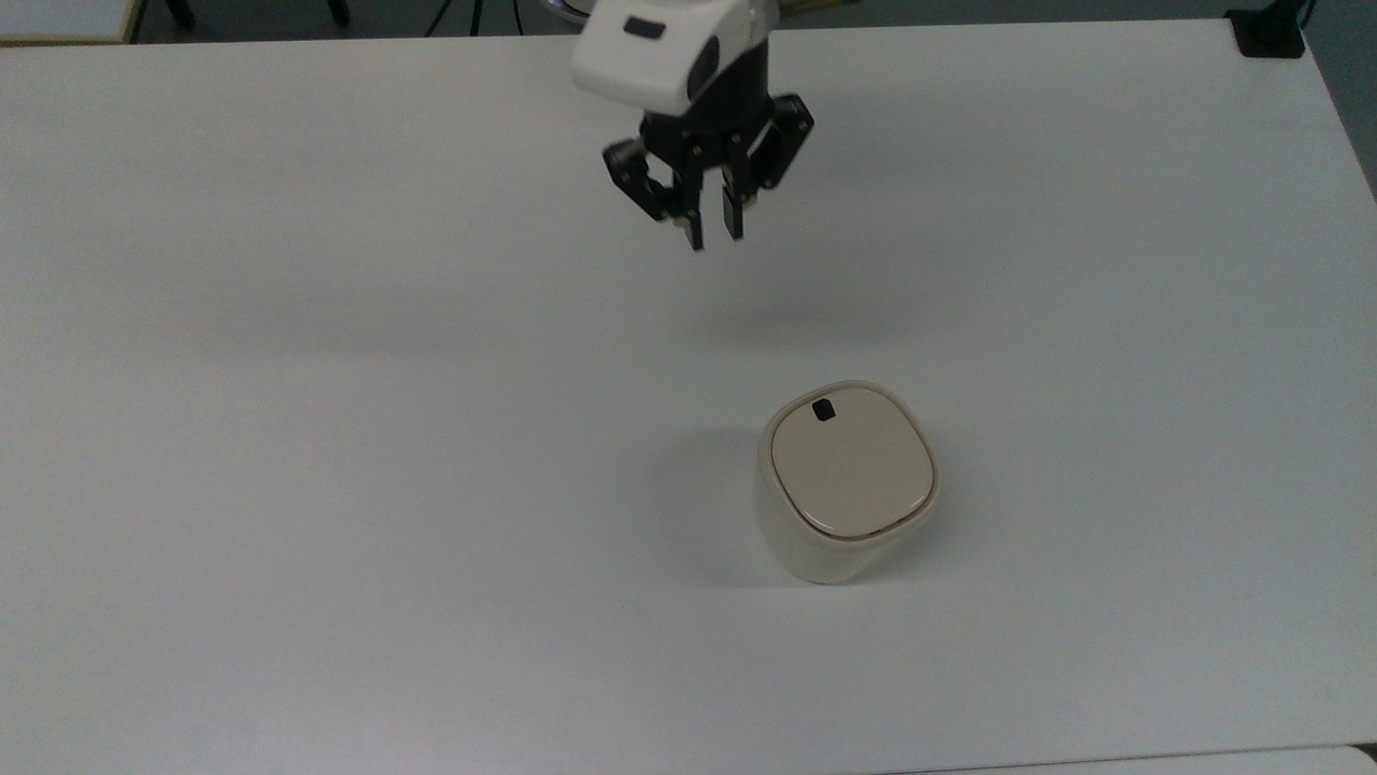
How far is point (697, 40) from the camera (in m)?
0.465
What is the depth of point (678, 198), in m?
0.630
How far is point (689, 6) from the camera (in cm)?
46.8
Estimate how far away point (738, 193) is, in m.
0.634
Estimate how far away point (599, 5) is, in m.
0.481
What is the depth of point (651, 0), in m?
0.474
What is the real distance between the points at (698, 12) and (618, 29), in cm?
4.1
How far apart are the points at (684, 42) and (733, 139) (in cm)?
12.4
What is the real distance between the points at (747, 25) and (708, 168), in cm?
13.0
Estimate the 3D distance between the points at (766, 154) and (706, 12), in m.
0.181
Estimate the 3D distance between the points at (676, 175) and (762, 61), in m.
0.109
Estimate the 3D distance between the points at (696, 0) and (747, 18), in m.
0.031
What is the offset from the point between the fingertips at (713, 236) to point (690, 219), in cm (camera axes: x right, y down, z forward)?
-1.7, -0.6, -3.4
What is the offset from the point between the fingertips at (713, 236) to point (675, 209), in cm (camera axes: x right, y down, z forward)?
-2.7, -1.1, -4.5
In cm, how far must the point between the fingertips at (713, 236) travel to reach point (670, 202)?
6.0
